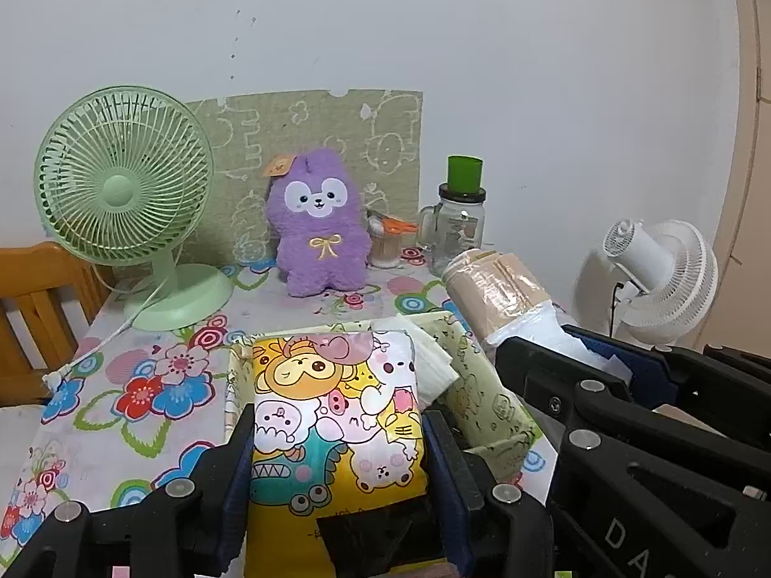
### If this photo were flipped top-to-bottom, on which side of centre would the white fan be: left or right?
Right

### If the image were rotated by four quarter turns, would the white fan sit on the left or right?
Right

